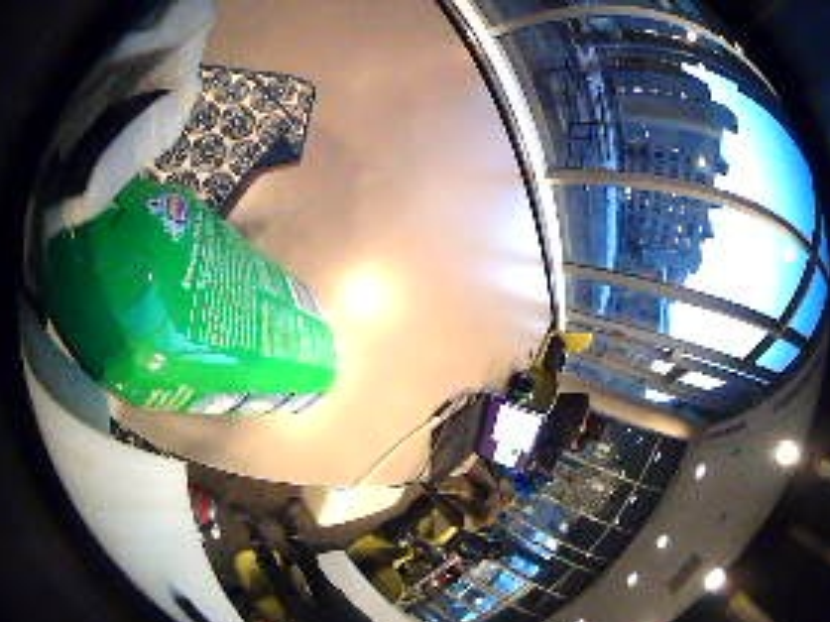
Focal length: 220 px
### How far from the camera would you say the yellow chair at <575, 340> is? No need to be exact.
I'd estimate 82 inches.

